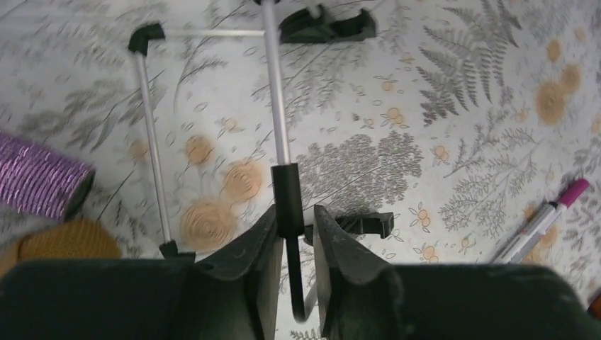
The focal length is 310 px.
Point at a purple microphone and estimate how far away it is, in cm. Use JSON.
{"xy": [42, 184], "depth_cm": 16.2}
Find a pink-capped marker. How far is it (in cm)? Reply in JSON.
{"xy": [542, 219], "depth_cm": 31.2}
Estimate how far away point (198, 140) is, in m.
0.218
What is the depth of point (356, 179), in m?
0.257
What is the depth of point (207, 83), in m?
0.219
